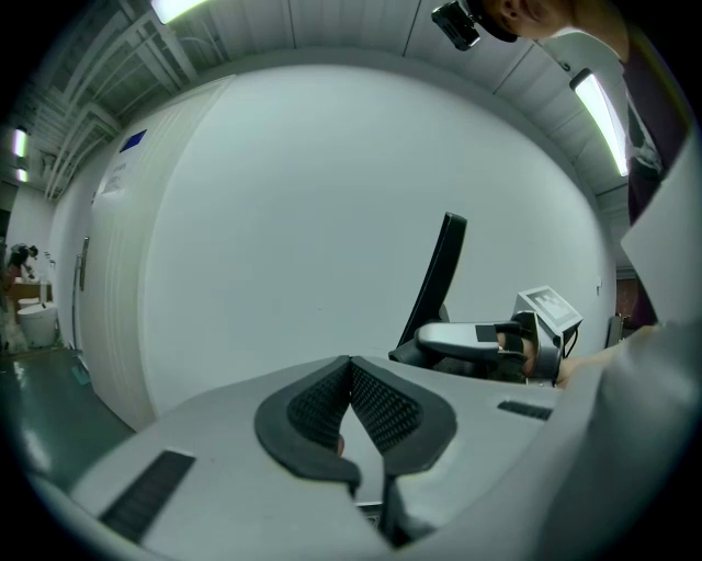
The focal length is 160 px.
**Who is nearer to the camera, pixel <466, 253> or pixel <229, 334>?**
That's pixel <229, 334>.

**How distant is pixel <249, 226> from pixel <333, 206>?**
Looks like 0.241 m.

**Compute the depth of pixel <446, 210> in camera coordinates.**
Estimated at 0.452 m.

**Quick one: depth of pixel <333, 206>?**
I'd estimate 0.426 m.

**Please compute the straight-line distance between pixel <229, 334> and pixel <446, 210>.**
The distance is about 0.737 m.

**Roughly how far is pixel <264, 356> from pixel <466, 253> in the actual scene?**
Roughly 0.662 m.

